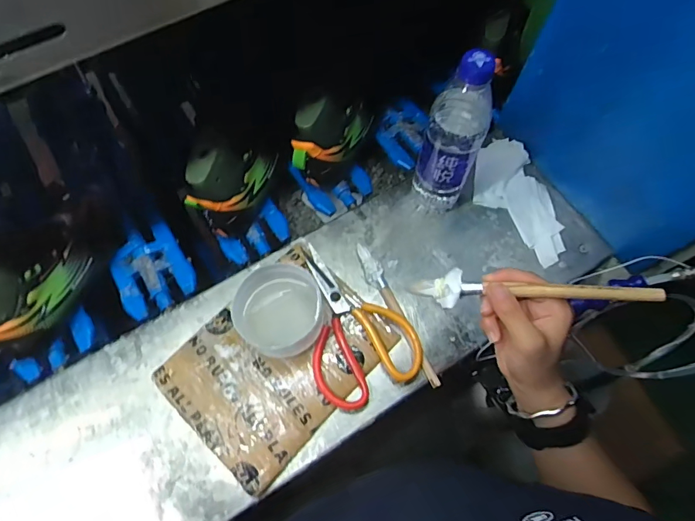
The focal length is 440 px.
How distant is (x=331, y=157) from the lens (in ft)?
1.97

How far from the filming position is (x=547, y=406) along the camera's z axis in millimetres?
382

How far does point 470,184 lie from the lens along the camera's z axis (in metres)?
0.63

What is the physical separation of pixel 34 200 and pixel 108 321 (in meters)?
0.23

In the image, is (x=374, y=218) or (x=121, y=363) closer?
(x=121, y=363)

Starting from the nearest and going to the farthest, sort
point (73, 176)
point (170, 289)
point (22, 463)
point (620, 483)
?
1. point (620, 483)
2. point (22, 463)
3. point (170, 289)
4. point (73, 176)

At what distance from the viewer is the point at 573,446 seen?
38.7 cm

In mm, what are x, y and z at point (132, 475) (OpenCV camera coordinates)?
(-227, 227, 469)

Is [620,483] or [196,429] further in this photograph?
[196,429]

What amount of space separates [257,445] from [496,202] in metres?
0.44

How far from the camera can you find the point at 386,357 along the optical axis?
0.51m

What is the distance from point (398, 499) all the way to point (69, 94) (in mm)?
777

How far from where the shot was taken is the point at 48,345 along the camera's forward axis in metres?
0.55

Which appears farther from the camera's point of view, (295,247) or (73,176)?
(73,176)

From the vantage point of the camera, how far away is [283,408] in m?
0.49

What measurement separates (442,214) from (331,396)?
29.1cm

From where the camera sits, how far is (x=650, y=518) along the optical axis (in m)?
0.38

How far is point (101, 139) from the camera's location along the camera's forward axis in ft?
2.27

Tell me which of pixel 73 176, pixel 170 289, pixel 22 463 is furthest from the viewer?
pixel 73 176

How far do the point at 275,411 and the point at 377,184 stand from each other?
454 mm

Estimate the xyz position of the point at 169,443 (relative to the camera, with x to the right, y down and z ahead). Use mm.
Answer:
(-193, 199, 483)

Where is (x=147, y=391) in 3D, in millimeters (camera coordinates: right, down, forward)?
(-226, 149, 504)

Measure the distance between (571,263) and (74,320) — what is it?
67.4cm
